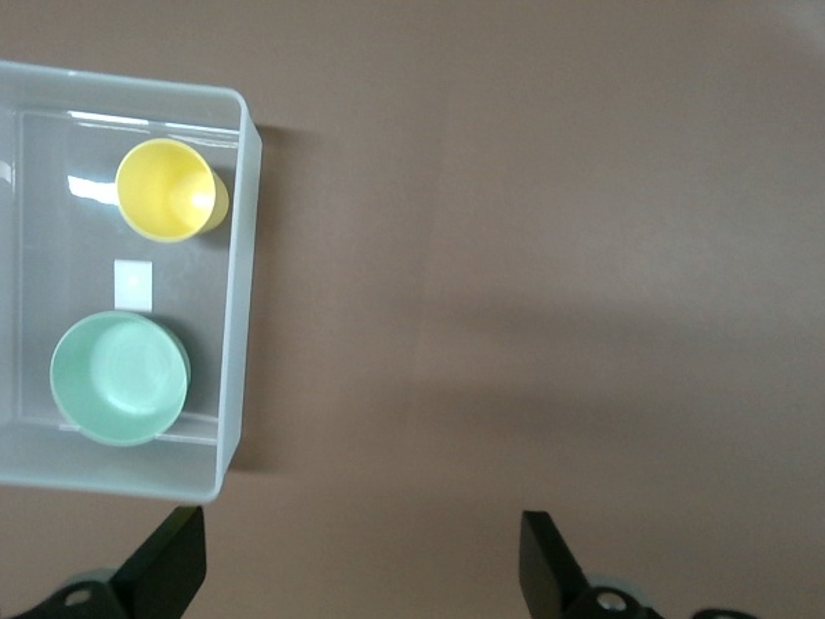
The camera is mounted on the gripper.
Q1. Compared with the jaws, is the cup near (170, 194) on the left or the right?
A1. Left.

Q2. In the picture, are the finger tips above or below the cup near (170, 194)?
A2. Below.

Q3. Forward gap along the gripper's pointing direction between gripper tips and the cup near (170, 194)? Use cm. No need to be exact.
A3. 34 centimetres.

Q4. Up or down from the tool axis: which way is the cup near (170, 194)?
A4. Up.

